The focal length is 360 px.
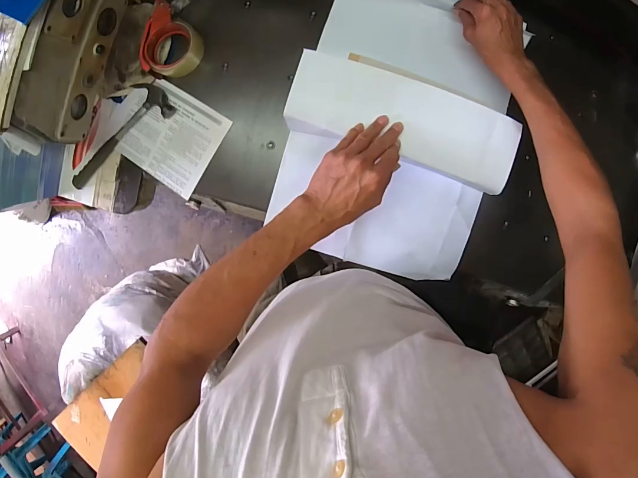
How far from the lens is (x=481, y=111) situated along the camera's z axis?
44.4cm

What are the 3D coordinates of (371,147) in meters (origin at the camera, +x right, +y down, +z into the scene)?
(0.063, -0.110, 0.424)

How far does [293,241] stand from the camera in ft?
1.367

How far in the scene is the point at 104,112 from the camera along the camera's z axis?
22.31 inches

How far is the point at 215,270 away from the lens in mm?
389

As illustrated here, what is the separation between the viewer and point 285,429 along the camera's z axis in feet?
0.695

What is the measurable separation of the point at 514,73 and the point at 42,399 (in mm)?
2836

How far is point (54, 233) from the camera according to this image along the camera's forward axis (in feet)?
5.356

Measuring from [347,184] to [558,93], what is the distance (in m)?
0.433

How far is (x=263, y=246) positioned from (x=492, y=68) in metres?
0.383

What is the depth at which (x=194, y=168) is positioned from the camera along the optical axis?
1.884ft

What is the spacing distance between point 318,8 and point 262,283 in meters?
0.446

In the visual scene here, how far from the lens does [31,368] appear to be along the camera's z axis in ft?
6.016

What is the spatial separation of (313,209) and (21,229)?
7.173ft

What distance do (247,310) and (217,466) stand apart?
209 mm

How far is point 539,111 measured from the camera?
0.370 metres

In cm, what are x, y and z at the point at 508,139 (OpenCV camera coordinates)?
(26.0, -14.0, 43.7)

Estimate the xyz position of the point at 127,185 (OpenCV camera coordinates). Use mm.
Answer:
(-351, -102, 592)
